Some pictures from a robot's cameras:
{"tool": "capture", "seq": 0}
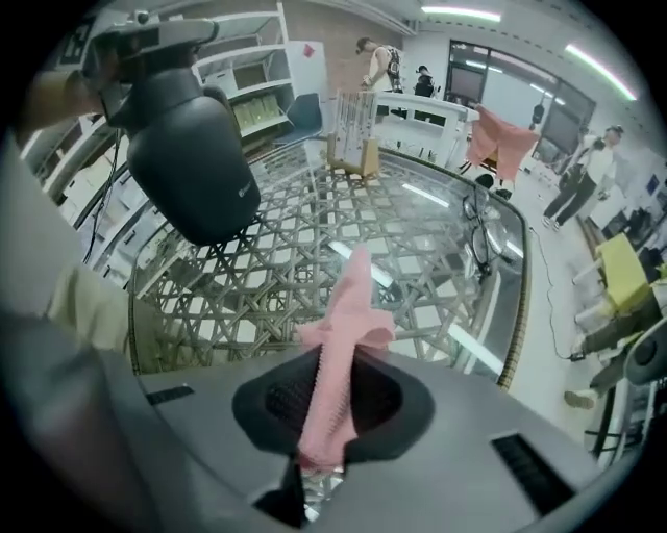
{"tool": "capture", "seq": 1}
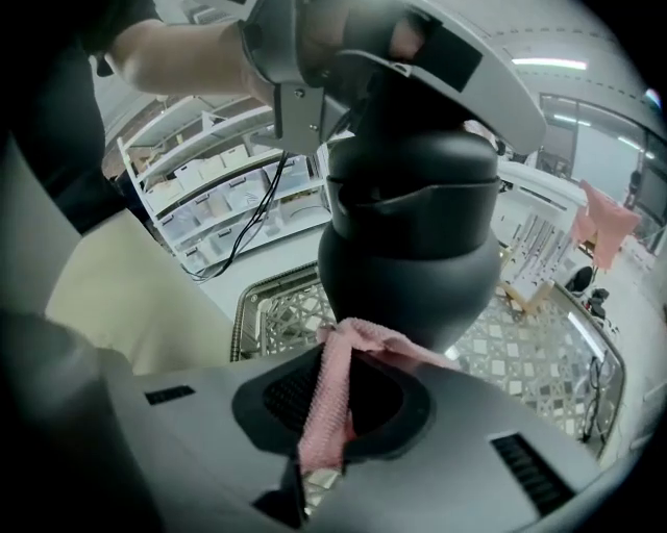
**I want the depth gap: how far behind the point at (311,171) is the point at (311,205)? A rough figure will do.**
68 centimeters

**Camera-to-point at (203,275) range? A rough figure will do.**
164 centimeters

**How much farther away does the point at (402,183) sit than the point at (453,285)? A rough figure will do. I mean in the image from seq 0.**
11 centimeters

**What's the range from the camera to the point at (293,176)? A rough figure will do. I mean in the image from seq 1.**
139 centimeters

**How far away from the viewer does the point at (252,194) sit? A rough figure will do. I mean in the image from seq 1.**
138 centimeters

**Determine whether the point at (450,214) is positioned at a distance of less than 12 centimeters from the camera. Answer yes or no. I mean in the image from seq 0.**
No

